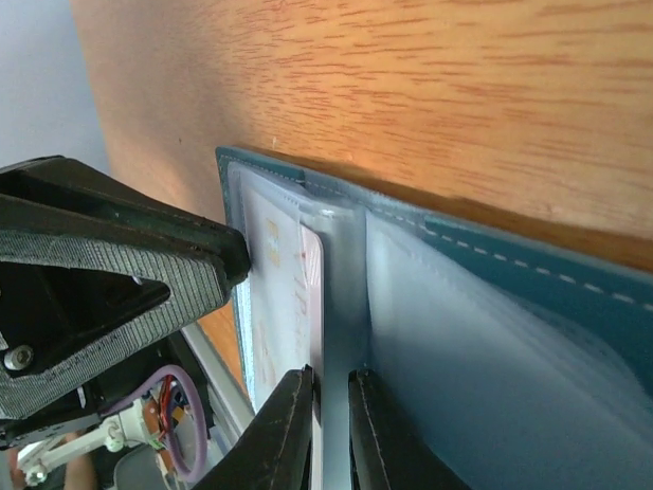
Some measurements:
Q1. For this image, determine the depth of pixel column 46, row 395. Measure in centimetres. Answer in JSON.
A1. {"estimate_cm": 12.0}

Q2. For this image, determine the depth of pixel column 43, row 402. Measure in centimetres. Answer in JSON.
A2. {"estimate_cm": 12.1}

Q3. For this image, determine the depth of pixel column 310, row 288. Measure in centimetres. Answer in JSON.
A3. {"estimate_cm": 9.2}

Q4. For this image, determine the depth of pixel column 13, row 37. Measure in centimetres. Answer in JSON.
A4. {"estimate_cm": 47.8}

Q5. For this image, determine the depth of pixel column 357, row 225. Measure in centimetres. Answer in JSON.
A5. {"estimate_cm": 8.4}

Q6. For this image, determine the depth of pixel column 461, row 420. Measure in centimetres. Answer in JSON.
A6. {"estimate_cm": 7.0}

